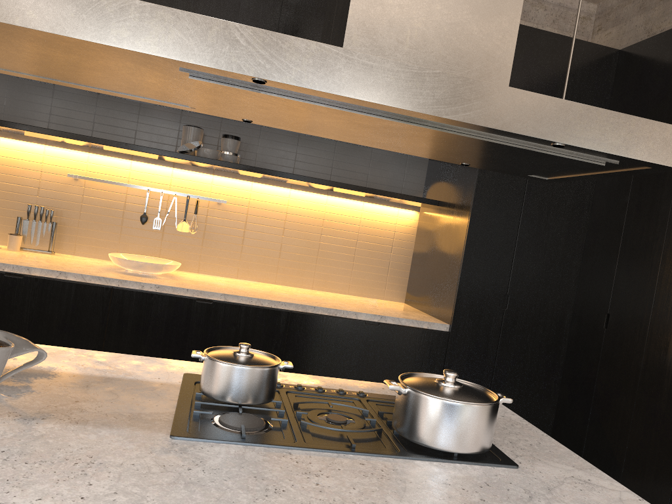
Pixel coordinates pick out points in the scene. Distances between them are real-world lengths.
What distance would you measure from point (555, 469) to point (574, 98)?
3220 millimetres

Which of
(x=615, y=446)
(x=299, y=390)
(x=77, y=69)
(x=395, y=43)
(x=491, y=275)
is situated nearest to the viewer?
(x=395, y=43)

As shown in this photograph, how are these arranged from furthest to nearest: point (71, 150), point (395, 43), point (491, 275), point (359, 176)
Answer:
1. point (359, 176)
2. point (71, 150)
3. point (491, 275)
4. point (395, 43)

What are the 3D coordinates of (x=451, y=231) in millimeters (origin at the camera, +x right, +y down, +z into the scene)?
(829, -143, 4166)

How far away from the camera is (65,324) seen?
3447 millimetres

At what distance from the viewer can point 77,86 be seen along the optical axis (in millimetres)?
1503

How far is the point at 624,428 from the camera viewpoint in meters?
3.45

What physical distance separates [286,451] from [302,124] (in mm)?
785

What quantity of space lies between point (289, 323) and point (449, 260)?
48.9 inches

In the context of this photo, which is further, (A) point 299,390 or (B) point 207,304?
(B) point 207,304

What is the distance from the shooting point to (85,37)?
104 centimetres

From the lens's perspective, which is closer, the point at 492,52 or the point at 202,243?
the point at 492,52

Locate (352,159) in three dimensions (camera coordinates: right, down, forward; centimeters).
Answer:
(13, -75, 475)

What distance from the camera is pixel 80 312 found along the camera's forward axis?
346 cm

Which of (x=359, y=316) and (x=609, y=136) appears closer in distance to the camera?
(x=609, y=136)

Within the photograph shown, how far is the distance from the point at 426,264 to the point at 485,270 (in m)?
0.67

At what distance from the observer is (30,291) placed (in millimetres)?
3398

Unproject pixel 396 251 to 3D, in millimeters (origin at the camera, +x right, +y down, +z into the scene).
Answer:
(509, -3, 4880)

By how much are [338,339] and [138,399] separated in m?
2.41

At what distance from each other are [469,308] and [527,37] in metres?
1.86

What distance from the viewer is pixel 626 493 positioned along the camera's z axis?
4.41 ft

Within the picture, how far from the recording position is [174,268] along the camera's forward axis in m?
4.03

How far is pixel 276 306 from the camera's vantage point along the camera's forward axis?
3.71m
